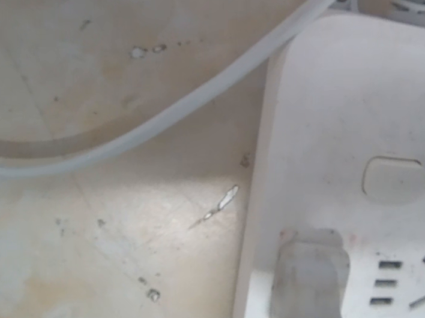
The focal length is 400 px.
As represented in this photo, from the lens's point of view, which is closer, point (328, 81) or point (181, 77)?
point (328, 81)

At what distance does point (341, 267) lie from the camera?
0.107 meters

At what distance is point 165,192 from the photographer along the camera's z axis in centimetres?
13.4

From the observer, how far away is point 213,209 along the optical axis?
5.38 inches

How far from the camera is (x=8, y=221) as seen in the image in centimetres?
13.5

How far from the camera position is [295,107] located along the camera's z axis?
9.5cm

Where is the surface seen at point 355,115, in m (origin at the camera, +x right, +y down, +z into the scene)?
(0.036, -0.010, 0.095)

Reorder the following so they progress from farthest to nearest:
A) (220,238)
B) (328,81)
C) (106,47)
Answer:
1. (220,238)
2. (106,47)
3. (328,81)

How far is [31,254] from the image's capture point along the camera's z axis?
140mm

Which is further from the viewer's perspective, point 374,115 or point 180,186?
point 180,186

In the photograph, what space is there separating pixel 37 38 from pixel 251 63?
2.25 inches

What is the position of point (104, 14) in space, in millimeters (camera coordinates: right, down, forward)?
(-28, -37, 113)

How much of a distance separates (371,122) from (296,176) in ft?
0.074

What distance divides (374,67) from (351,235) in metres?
0.043

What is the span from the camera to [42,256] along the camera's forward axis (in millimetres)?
140

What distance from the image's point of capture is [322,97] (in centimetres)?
9.4
